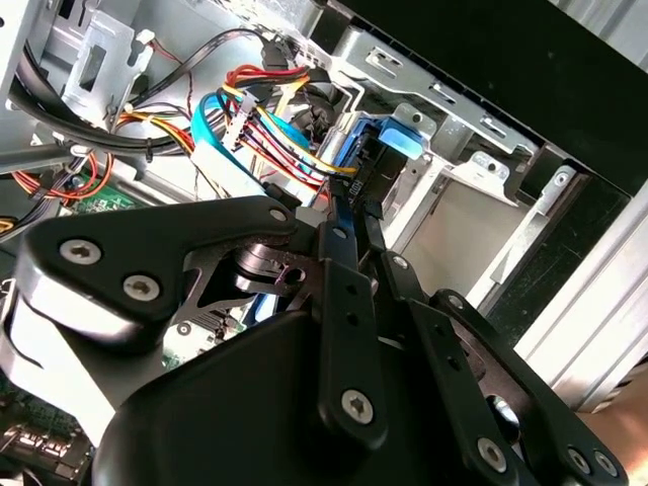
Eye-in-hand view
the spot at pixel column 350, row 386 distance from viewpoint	0.068 m
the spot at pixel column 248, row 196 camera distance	0.111 m
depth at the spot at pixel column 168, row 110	0.290 m
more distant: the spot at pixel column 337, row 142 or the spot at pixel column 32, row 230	the spot at pixel column 337, row 142
